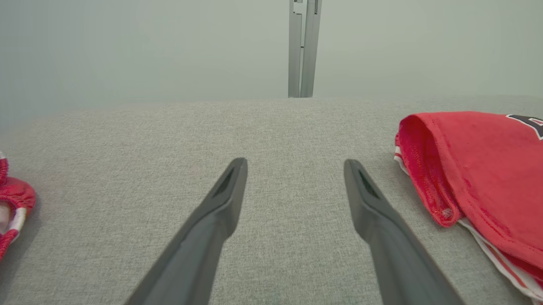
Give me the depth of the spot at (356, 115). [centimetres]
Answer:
around 35.5 cm
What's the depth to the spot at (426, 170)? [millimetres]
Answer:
around 208 mm
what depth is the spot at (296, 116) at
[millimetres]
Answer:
around 355 mm
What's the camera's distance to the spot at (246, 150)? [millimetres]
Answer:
around 282 mm
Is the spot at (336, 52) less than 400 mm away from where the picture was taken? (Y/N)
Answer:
N
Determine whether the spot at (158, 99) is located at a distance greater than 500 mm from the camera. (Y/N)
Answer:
Y
